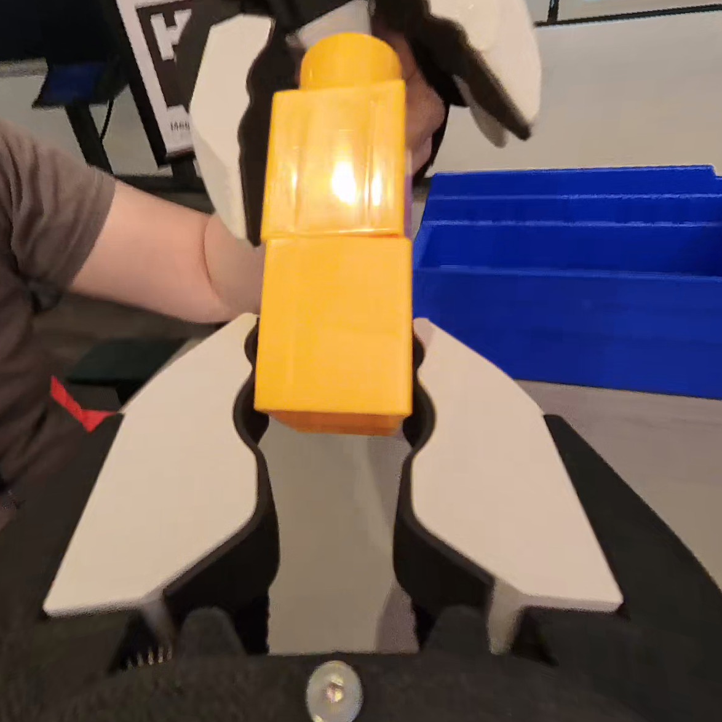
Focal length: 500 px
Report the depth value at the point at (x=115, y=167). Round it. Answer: Approximately 3.13 m.
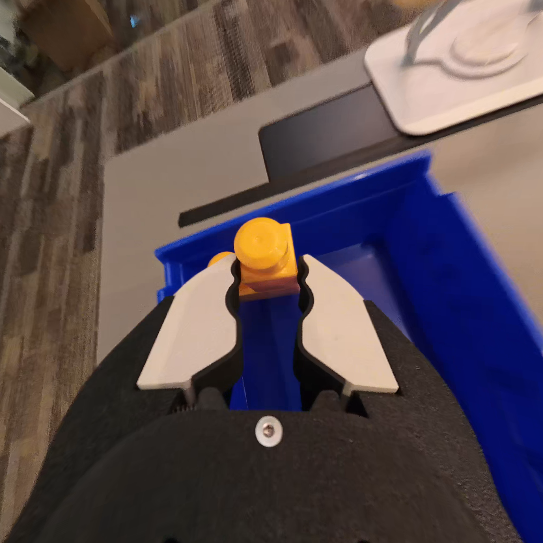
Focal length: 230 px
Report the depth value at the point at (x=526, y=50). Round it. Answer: Approximately 0.25 m.
